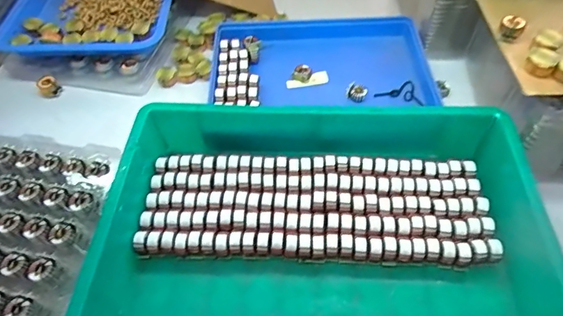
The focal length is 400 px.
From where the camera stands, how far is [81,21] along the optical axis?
0.663 metres

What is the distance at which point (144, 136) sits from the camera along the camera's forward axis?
485 mm

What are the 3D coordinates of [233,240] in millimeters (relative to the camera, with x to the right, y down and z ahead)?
(-53, 90, 435)

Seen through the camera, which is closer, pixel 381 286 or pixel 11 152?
pixel 381 286

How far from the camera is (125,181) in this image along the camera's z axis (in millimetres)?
443

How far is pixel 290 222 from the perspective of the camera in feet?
1.460

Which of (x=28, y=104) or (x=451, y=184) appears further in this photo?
(x=28, y=104)

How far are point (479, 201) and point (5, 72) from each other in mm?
727

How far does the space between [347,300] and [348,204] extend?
10.4 cm

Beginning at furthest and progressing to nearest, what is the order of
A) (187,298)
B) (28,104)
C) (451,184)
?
(28,104)
(451,184)
(187,298)

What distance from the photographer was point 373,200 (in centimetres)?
46.0

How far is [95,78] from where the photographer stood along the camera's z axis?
62.7 centimetres

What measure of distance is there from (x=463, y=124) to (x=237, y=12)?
43.4 centimetres

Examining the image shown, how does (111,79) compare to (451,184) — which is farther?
(111,79)

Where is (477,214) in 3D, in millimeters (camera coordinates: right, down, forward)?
(219, 63, 446)

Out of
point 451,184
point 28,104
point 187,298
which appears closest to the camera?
point 187,298

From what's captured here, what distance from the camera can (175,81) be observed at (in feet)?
2.033

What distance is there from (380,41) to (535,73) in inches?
10.35

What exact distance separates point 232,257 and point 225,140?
156 mm

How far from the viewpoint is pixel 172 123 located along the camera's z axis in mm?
494

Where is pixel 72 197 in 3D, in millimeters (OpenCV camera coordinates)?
(-238, 45, 455)

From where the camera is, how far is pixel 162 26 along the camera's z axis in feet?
2.091

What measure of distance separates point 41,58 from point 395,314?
620mm
